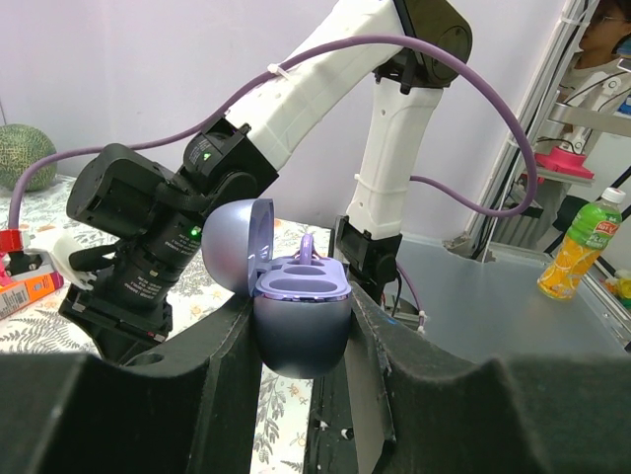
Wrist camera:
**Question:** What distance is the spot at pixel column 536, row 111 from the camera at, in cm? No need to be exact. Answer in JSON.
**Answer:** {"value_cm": 68}

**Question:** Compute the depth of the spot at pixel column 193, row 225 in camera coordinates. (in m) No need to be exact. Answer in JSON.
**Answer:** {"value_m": 0.32}

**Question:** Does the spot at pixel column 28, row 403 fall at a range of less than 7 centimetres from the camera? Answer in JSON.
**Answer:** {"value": true}

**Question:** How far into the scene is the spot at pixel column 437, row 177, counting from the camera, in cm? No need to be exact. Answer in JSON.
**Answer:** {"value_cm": 80}

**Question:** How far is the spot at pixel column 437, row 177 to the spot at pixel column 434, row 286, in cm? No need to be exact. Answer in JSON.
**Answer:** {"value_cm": 24}

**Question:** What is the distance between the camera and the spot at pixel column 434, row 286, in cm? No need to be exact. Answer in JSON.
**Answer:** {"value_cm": 70}

